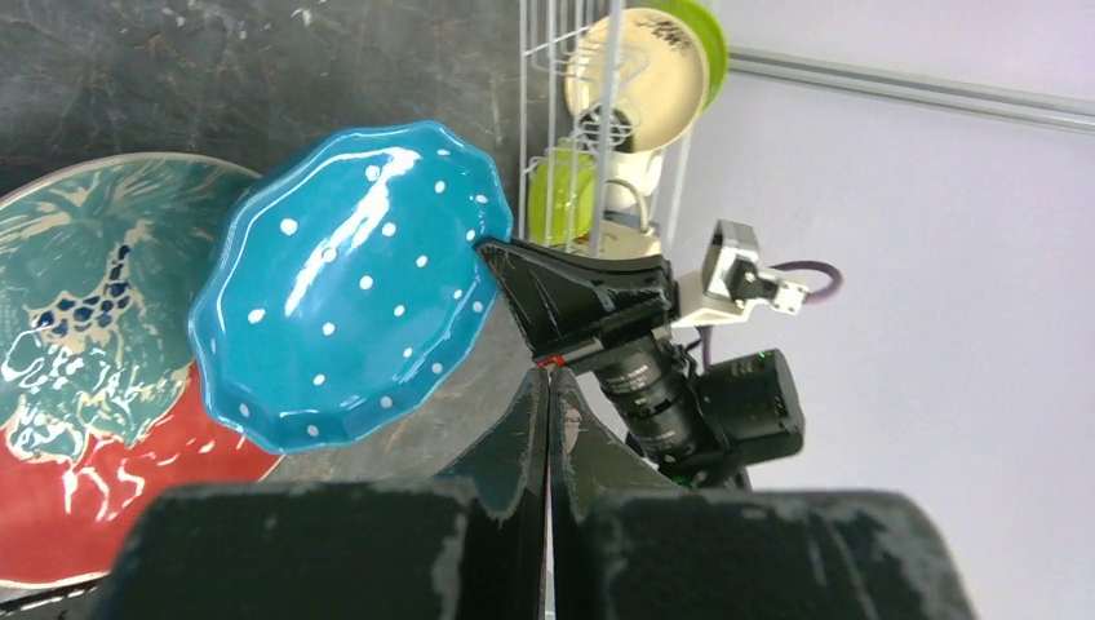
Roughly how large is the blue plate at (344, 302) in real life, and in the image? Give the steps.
Actual size ≈ 18.1 cm
Opposite edges: (280, 451), (420, 122)
Apparent size = √((420 − 280)² + (451 − 122)²) = 358 px
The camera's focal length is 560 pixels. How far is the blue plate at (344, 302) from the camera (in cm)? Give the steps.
Distance = focal length × actual size ÷ apparent size = 560 × 18.1 ÷ 358 = 28.3 cm
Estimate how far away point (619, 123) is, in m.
0.632
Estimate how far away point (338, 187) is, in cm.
25.8
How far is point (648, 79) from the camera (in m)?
0.601
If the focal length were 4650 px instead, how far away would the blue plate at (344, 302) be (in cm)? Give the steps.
Distance = focal length × actual size ÷ apparent size = 4650 × 18.1 ÷ 358 = 235.1 cm
